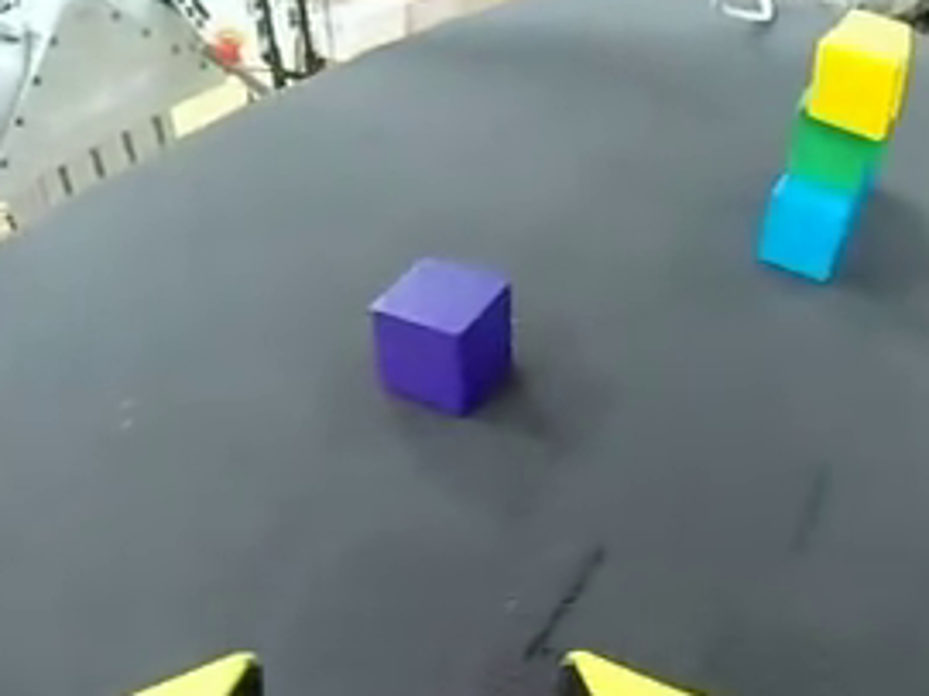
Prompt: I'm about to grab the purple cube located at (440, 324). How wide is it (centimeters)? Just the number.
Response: 3.8

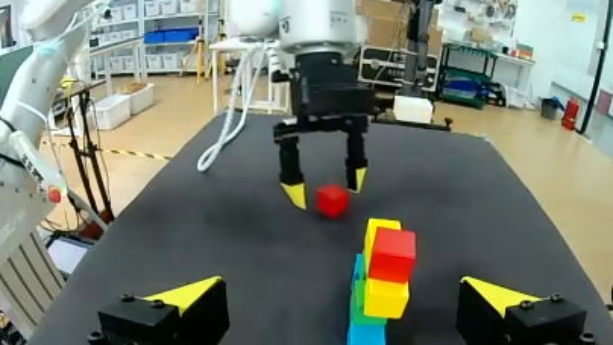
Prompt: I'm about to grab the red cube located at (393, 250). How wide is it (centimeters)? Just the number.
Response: 3.1

